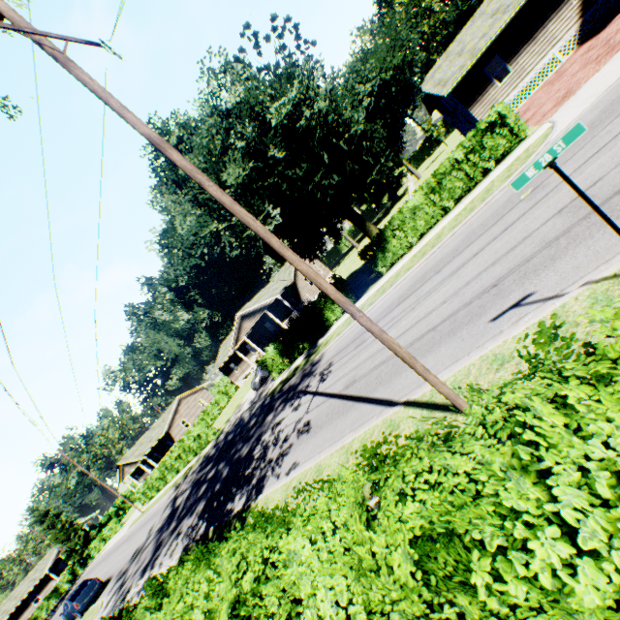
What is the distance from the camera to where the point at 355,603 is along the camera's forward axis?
2578mm

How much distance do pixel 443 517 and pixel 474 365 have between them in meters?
4.75

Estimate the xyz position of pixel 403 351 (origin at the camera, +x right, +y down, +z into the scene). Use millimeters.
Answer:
(1556, 685, 5160)

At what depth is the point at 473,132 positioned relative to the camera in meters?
14.8

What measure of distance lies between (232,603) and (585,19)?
3138cm

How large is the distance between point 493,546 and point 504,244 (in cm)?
895

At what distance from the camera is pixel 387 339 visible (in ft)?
16.8

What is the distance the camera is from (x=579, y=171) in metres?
8.17

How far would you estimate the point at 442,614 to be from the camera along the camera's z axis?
248cm

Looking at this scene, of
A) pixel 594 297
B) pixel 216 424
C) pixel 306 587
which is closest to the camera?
pixel 306 587

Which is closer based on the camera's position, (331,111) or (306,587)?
(306,587)

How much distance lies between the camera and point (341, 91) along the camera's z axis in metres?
15.4

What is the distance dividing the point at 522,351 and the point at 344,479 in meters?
3.88

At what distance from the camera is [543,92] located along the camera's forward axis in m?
18.3

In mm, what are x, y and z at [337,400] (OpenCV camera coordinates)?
(977, 3205, 10969)

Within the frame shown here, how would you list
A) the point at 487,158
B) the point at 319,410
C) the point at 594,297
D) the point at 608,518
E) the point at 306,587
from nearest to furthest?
the point at 608,518, the point at 306,587, the point at 594,297, the point at 319,410, the point at 487,158

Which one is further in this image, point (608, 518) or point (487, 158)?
point (487, 158)

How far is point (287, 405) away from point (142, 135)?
14023 millimetres

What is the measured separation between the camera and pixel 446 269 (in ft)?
36.8

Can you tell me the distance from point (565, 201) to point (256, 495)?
12896 mm

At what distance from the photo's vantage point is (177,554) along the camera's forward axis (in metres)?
13.7

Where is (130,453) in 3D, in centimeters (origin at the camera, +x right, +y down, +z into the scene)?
(-2706, 2167, 4669)

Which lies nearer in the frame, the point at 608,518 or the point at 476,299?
the point at 608,518
